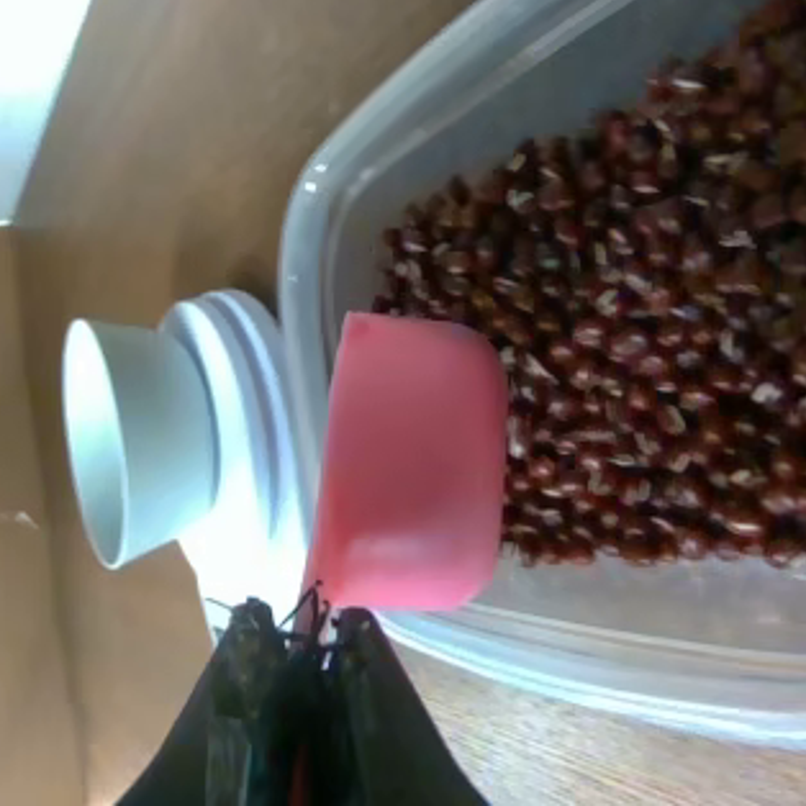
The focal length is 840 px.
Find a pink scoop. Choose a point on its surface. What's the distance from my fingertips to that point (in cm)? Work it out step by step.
Where the fingertips would meet: pixel (319, 648), depth ≈ 9.5 cm
Pink scoop: pixel (406, 545), depth ≈ 10.7 cm
Forward = object depth - fingertip depth = 10.7 - 9.5 = 1.2 cm
Right of the fingertips ≈ 1.1 cm
Down from the fingertips ≈ -0.9 cm
Straight-line distance = √(forward² + right² + down²) = √(1.2² + 1.1² + (-0.9)²) = 1.9 cm
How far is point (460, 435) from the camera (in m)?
0.112
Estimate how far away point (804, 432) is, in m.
0.142
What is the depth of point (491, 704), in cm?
28.3
